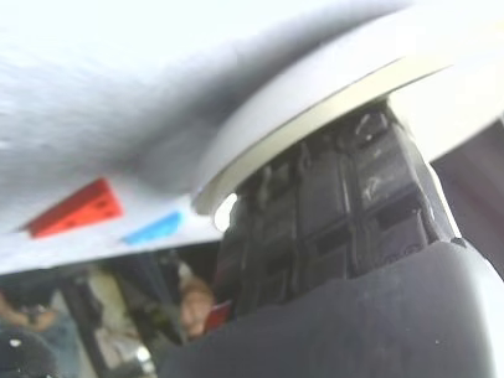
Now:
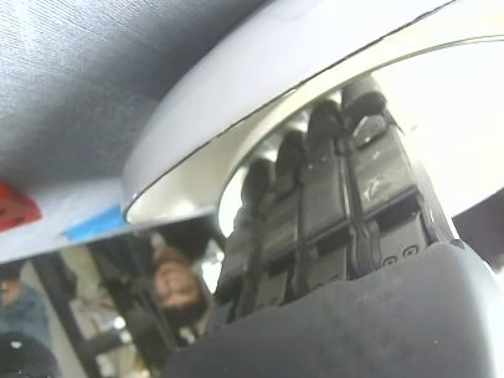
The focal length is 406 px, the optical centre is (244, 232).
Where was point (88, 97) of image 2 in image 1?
[172, 122]
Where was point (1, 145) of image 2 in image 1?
[114, 154]
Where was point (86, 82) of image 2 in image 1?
[174, 113]
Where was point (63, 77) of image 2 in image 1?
[163, 110]
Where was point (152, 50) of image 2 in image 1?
[215, 93]
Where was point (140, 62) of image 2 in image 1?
[207, 100]
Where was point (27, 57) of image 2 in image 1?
[149, 99]
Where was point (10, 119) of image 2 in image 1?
[126, 136]
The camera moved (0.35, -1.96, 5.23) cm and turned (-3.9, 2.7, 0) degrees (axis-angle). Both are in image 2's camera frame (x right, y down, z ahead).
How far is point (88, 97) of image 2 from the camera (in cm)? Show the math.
Same point in image 1: (172, 122)
Lens distortion: small
Corrected for the turn = (172, 122) rotated by (3.9, -2.7, 0) degrees = (150, 90)
Disparity in x = 150 - 88 = 62 px
Pixels from centre = 150 - 244 = -94 px
Depth = (focal length * move right - pixels from centre * move ahead) / disparity = (406 * 0.35 - (-94) * 5.23) / 62 = (142.1 - (-491.62)) / 62 = 633.72 / 62 = 10.2 cm
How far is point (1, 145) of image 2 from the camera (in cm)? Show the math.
Same point in image 1: (114, 154)
Lens distortion: small
Corrected for the turn = (114, 154) rotated by (3.9, -2.7, 0) degrees = (90, 123)
Disparity in x = 90 - 1 = 89 px
Pixels from centre = 90 - 244 = -154 px
Depth = (focal length * move right - pixels from centre * move ahead) / disparity = (406 * 0.35 - (-154) * 5.23) / 89 = (142.1 - (-805.42)) / 89 = 947.52 / 89 = 10.6 cm
